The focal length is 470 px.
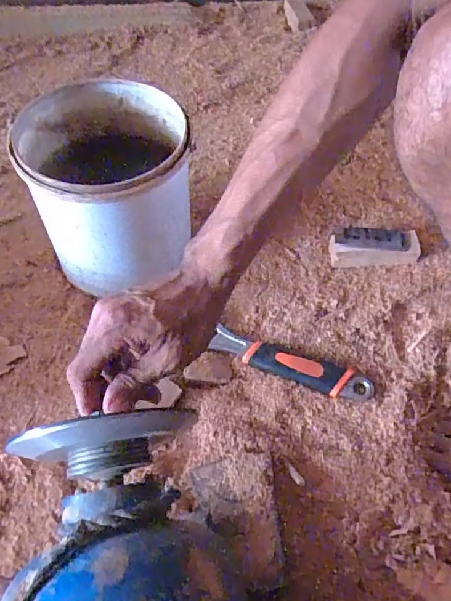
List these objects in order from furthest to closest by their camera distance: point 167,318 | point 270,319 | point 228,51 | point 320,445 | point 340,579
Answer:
point 228,51
point 270,319
point 320,445
point 340,579
point 167,318

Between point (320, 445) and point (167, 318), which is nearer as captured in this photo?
point (167, 318)

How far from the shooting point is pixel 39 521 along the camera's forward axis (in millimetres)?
431

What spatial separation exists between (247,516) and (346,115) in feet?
1.11

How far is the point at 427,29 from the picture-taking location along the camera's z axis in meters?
0.26

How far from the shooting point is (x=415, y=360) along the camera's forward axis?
0.53 metres

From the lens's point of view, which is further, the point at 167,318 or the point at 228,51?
the point at 228,51

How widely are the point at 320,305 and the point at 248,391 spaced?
14.6 centimetres

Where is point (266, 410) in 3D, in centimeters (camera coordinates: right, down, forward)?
(4.3, 11.6, 49.6)

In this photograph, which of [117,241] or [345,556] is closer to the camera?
[345,556]

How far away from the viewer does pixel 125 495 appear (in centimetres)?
27.7

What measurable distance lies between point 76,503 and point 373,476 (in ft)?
0.97

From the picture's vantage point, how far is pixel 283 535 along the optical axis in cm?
42.0

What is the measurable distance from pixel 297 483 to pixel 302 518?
0.105 ft

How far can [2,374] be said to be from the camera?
51.3cm

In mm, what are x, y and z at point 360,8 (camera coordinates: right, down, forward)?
(91, -198, 319)

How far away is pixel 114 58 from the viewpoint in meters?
0.93

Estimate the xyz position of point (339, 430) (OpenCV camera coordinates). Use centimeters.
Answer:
(11.8, 13.5, 48.7)

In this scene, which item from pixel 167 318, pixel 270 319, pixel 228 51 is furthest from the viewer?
pixel 228 51

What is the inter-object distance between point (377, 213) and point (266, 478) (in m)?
0.40

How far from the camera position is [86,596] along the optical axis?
0.733ft

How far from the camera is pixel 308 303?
1.887 feet

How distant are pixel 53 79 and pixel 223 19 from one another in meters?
0.41
